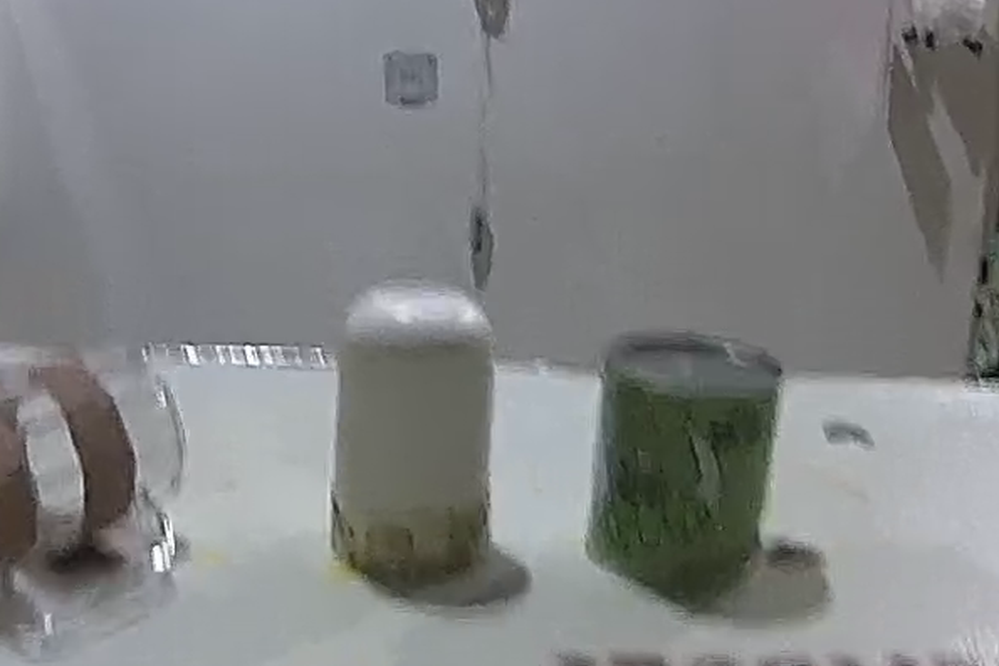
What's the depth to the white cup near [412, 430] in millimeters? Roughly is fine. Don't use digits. Four hundred seventy-one millimetres
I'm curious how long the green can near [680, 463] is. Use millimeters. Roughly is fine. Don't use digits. One hundred six millimetres
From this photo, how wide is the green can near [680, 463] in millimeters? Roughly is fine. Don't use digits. Seventy millimetres
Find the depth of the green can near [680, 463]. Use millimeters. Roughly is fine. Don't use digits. Four hundred fifty-four millimetres
